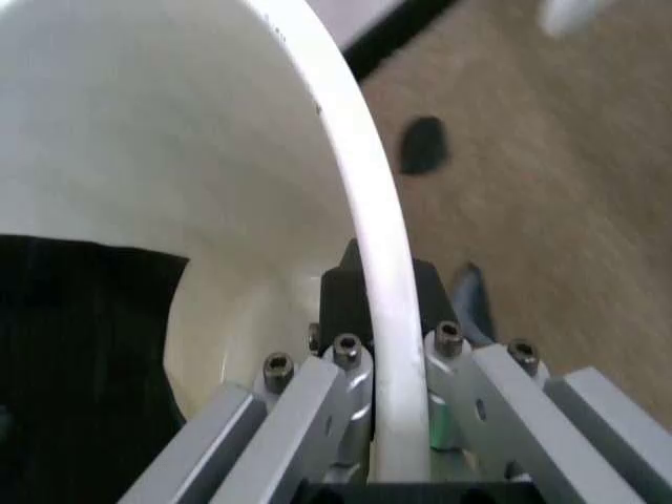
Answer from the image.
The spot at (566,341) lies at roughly 31 cm from the camera.
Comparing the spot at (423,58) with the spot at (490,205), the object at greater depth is the spot at (423,58).
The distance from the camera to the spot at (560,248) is 33 cm.
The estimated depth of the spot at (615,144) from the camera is 33 cm.
